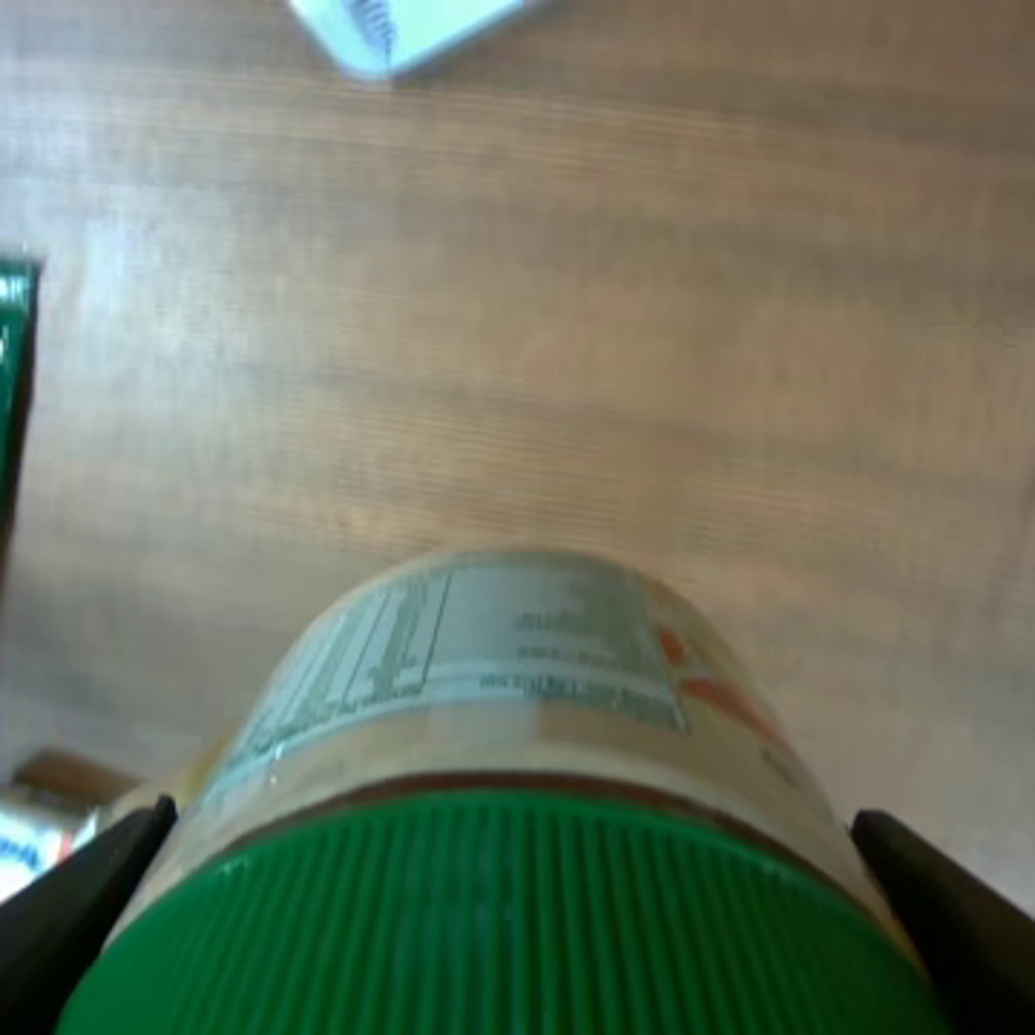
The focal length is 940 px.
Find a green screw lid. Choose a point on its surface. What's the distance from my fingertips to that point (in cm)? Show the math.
Where the fingertips would meet: at (511, 858), depth ~ 9.5 cm
Green screw lid: at (449, 909), depth ~ 5.7 cm
Forward = object depth - fingertip depth = 5.7 - 9.5 = -3.8 cm
Right of the fingertips ~ -0.4 cm
Down from the fingertips ~ -1.1 cm
Distance = sqrt(forward**2 + right**2 + down**2) = sqrt((-3.8)**2 + (-0.4)**2 + (-1.1)**2) = 4.0 cm
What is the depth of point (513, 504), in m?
0.313
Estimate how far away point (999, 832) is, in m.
0.301
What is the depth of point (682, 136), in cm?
29.1
